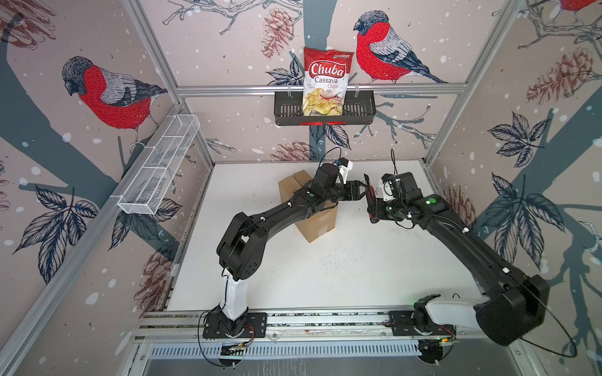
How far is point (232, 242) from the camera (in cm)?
51.4
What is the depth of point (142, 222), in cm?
78.4
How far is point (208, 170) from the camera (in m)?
1.271
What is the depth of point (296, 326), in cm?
75.8
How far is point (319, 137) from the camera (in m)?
1.181
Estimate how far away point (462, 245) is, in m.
0.474
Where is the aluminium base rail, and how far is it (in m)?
(332, 334), 0.733 m
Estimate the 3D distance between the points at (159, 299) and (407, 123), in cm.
128.7
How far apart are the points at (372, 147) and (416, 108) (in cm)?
27.5
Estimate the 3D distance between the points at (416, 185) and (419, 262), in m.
0.447
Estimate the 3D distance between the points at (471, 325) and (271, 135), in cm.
102.5
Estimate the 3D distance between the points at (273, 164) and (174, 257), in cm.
63.7
